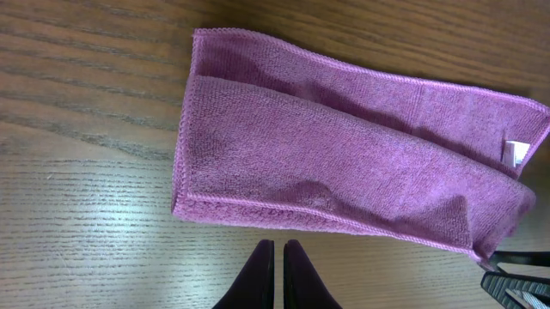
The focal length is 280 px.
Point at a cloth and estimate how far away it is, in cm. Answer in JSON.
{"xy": [329, 146], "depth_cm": 18.4}
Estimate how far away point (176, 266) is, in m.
0.198
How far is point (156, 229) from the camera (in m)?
0.187
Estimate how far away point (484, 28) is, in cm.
21.6
